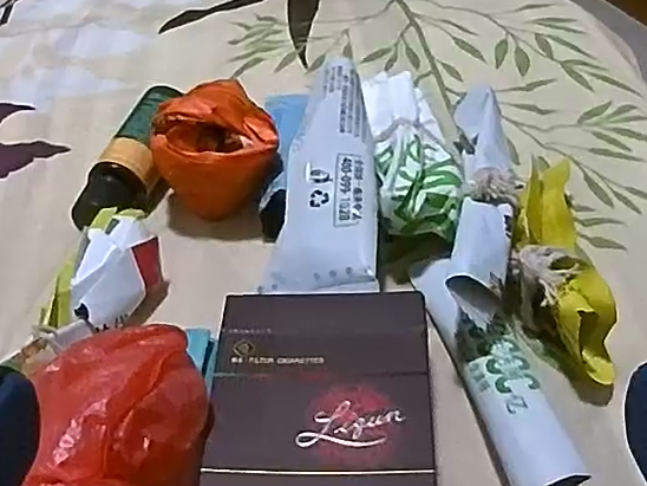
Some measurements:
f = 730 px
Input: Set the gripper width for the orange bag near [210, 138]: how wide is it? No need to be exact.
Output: 42 millimetres
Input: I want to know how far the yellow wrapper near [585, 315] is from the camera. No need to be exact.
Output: 181 millimetres
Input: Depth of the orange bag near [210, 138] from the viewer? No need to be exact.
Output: 248 millimetres
